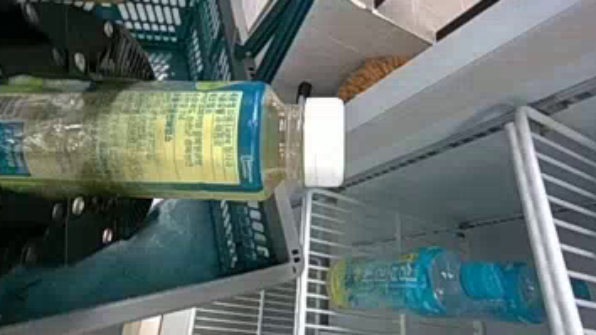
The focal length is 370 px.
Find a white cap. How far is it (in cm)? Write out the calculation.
Position in the image: (325, 128)
Edge pixels: (324, 98), (324, 186)
Apparent span = 186 - 98 = 88 px
Actual span ≈ 3.9 cm
Distance = focal length * actual span / apparent span = 370 * 3.9 / 88 = 16.4 cm
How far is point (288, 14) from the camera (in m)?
0.220
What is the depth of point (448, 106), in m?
0.316
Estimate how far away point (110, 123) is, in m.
0.160
